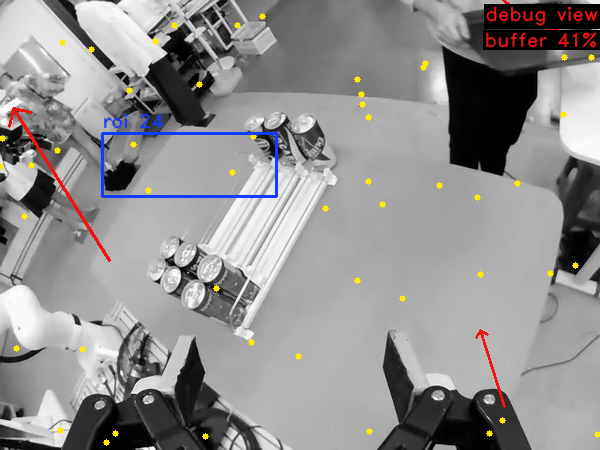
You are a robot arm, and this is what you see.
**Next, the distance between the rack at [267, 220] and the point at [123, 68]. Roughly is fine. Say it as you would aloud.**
eighty-three inches

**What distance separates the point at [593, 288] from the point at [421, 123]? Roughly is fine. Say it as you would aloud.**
fifty-one inches

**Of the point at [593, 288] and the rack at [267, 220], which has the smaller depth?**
the rack at [267, 220]

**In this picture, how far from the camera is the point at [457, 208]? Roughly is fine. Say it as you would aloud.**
twenty-three inches

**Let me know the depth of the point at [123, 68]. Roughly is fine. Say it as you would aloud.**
eighty inches

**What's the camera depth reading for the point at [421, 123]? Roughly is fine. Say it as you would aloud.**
seventy-two inches

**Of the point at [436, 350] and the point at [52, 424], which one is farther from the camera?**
the point at [52, 424]

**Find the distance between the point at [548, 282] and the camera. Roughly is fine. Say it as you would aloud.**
eighteen inches

